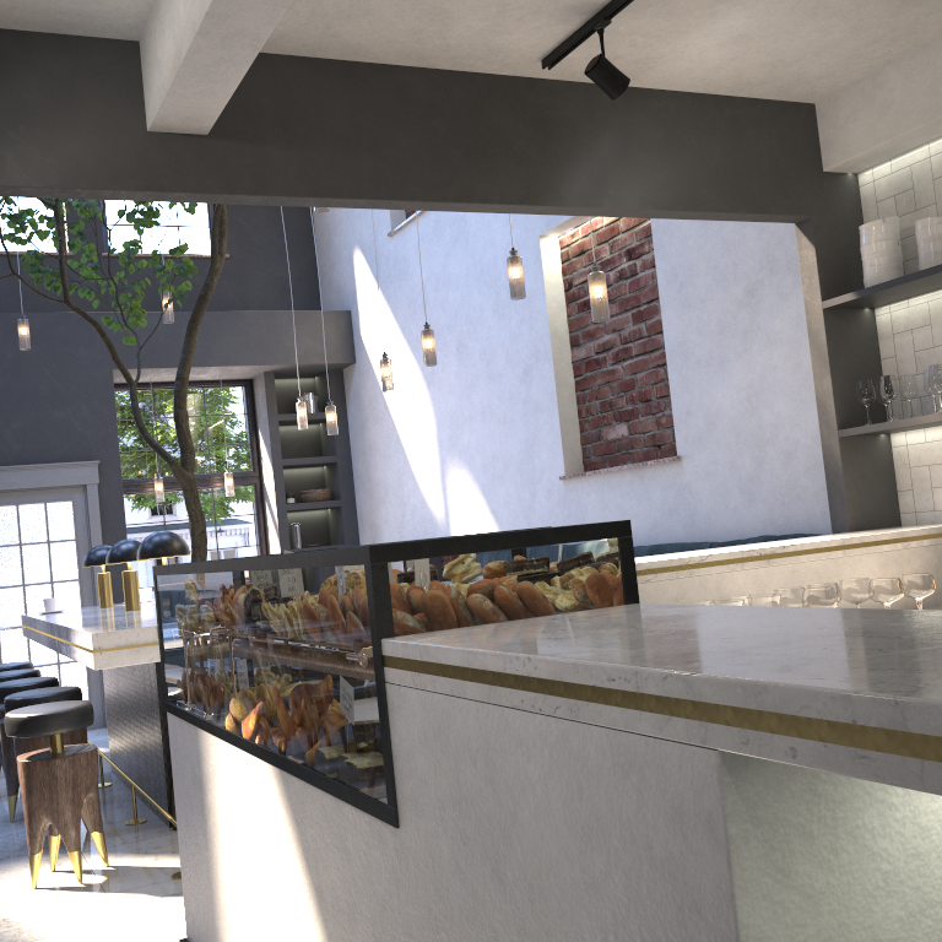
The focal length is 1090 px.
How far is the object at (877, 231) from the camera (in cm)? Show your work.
Opposite edges: (859, 232), (899, 228)
Real size ≈ 16.5 cm
Size in the image = √((899 - 859)² + (232 - 228)²) = 40 px
Depth = focal length × real size / size in the image = 1090 × 16.5 / 40 = 449.6 cm
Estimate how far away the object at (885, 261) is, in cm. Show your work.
Opposite edges: (863, 262), (902, 259)
Real size ≈ 16.2 cm
Size in the image = √((902 - 863)² + (262 - 259)²) = 39 px
Depth = focal length × real size / size in the image = 1090 × 16.2 / 39 = 452.8 cm
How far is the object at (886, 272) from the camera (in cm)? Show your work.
Opposite edges: (863, 274), (903, 271)
Real size ≈ 16.6 cm
Size in the image = √((903 - 863)² + (274 - 271)²) = 40 px
Depth = focal length × real size / size in the image = 1090 × 16.6 / 40 = 452.4 cm
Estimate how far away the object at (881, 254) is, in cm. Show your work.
Opposite edges: (861, 256), (902, 251)
Real size ≈ 16.8 cm
Size in the image = √((902 - 861)² + (256 - 251)²) = 41 px
Depth = focal length × real size / size in the image = 1090 × 16.8 / 41 = 446.6 cm
